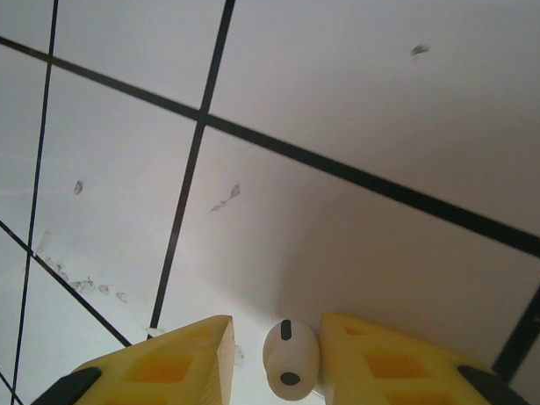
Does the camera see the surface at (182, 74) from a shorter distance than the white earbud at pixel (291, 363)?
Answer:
No
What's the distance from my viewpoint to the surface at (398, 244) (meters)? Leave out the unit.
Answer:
0.083
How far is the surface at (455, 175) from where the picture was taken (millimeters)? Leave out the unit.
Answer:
75
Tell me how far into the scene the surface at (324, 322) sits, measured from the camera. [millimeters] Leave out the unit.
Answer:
84
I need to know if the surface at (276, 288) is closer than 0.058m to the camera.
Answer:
No
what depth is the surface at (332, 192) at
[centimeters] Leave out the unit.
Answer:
9.1
